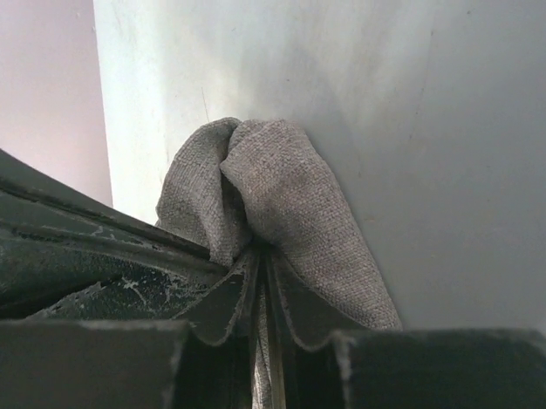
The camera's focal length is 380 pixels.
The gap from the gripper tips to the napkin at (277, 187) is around 39 millimeters.
